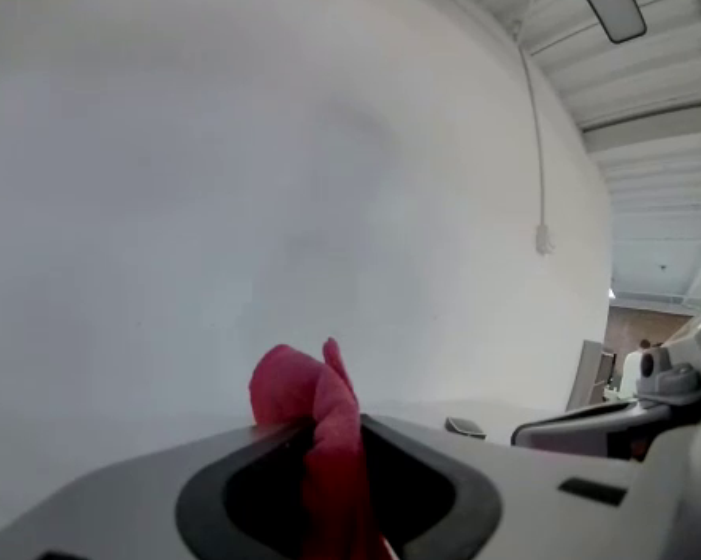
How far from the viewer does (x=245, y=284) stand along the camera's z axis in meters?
0.342

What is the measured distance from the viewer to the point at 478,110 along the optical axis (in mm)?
588

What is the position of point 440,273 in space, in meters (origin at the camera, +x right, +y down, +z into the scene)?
(0.200, -0.016, 0.524)

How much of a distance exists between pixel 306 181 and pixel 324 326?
0.806ft

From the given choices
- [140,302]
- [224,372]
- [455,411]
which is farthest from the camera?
[455,411]

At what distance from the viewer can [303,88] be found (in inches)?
14.56

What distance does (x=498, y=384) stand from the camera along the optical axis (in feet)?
2.170

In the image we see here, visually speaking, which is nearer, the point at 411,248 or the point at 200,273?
the point at 200,273

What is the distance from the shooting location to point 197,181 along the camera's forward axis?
1.000ft

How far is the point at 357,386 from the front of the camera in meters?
0.438

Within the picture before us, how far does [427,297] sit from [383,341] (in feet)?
0.463

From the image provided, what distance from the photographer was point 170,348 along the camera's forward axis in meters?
0.289

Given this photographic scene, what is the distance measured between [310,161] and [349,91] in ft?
0.605

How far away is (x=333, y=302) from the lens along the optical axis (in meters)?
0.410

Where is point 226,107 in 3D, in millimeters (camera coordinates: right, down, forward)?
(-193, -285, 315)

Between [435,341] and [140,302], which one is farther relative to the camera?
[435,341]

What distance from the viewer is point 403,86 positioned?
0.468 m

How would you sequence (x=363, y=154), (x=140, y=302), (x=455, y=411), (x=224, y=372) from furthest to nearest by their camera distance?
(x=455, y=411) → (x=363, y=154) → (x=224, y=372) → (x=140, y=302)

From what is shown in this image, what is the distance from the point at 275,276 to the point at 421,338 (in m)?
0.337

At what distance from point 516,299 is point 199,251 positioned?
2.730ft

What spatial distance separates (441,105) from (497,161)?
0.784ft

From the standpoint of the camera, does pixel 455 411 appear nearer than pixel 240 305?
No

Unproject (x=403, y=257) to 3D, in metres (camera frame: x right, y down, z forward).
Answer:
(0.106, -0.045, 0.475)
